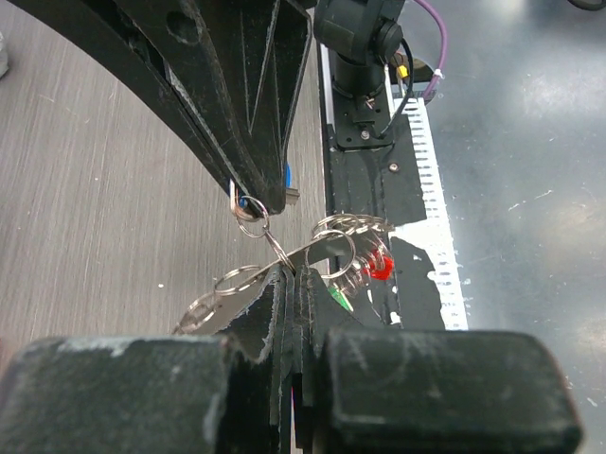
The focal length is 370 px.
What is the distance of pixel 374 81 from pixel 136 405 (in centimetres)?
47.5

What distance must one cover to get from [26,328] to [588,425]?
0.580 metres

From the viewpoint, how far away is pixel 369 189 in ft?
1.442

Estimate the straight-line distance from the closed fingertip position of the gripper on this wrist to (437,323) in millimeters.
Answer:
283

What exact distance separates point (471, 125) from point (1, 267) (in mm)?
594

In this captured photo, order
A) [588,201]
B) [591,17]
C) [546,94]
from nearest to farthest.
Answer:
[588,201], [546,94], [591,17]

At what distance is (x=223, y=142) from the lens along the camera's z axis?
0.127 m

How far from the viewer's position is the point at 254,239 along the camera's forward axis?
42.9cm

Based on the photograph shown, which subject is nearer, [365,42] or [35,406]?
[35,406]

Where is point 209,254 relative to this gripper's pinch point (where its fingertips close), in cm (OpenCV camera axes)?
(-10.4, 1.1, 27.6)

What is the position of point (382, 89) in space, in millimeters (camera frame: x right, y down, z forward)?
(100, -179, 475)

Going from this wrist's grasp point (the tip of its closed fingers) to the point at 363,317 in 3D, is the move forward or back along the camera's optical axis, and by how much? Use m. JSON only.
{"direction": "forward", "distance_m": 0.241}

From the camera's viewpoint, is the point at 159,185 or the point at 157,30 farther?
the point at 159,185

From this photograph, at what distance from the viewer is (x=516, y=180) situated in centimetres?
43.1

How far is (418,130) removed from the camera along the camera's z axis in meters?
0.463

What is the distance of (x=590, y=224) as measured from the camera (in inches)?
16.03

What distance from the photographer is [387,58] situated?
0.388 meters

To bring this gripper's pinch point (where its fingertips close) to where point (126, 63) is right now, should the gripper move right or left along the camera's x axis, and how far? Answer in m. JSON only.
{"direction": "left", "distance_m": 0.051}

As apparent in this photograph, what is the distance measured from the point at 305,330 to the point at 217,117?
75mm

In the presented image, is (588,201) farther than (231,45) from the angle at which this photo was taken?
Yes

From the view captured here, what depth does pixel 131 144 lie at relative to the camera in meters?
0.485

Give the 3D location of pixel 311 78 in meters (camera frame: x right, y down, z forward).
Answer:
(0.011, -0.205, 0.505)

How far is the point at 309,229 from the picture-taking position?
429mm

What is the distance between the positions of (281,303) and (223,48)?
0.260ft

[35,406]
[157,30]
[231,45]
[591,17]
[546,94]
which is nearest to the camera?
[35,406]

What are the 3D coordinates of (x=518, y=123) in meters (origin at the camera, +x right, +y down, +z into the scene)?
(0.266, -0.131, 0.457)

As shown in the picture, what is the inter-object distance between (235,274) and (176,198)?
131 mm
